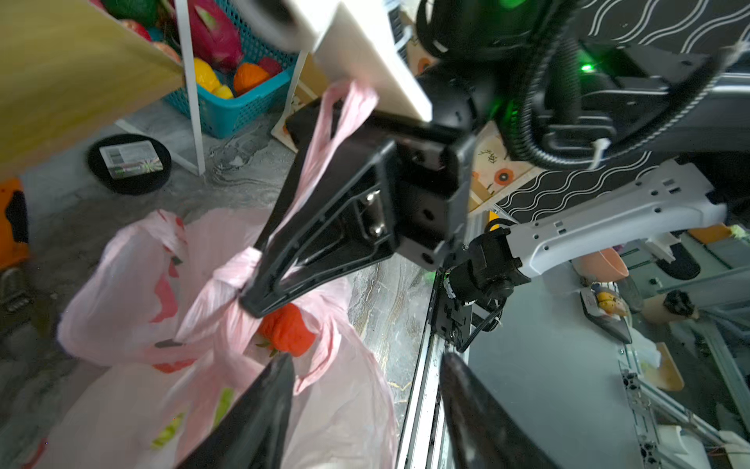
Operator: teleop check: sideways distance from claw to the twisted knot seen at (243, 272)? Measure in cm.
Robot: left: 5.0
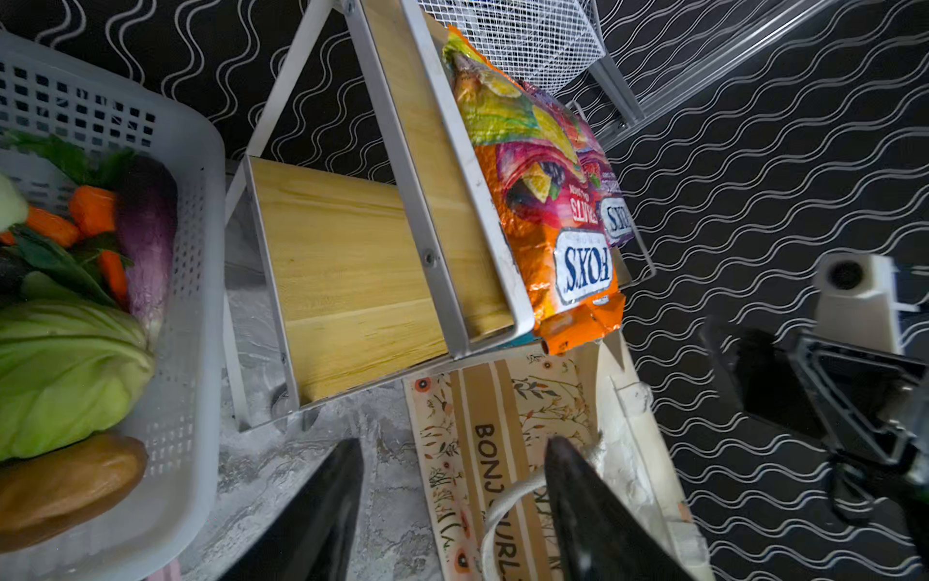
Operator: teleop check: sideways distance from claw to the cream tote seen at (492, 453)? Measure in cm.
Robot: right: 4.7
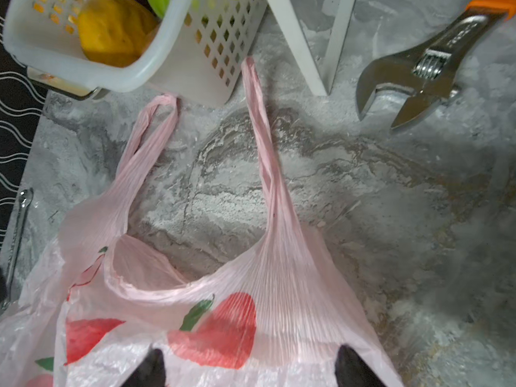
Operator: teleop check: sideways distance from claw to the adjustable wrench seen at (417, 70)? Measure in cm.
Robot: right: 11.0
